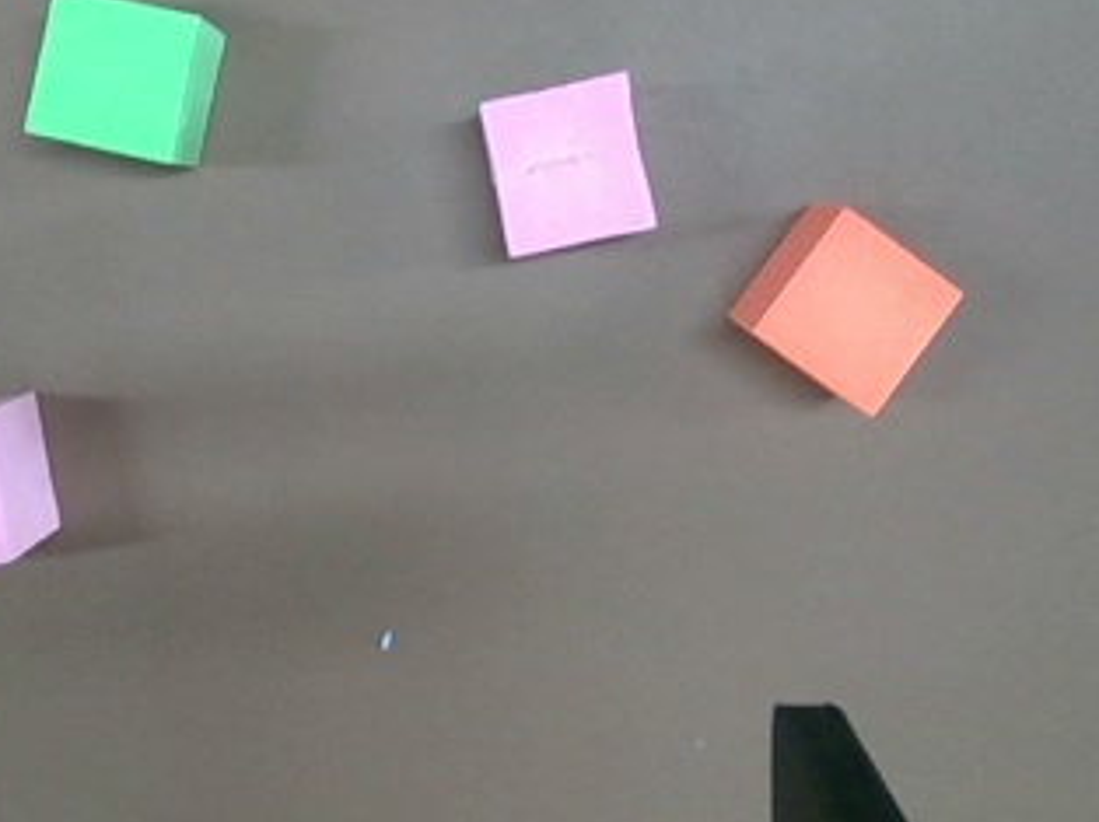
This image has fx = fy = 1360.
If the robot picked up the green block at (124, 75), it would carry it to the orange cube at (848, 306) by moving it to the right in the frame.
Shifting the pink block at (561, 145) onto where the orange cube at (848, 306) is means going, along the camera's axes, 11 centimetres to the right, 6 centimetres down and 0 centimetres back.
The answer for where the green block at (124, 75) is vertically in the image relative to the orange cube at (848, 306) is up.
